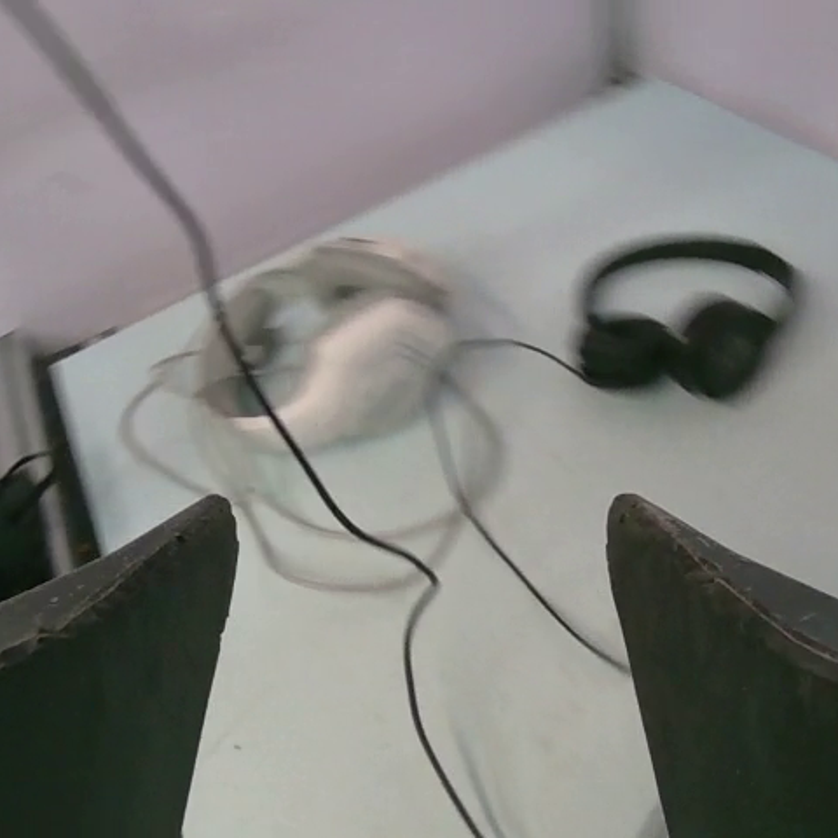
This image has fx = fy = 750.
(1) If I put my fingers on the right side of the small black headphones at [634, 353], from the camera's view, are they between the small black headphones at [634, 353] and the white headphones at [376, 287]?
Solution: No.
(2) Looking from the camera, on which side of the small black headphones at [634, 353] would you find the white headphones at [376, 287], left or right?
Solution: Left.
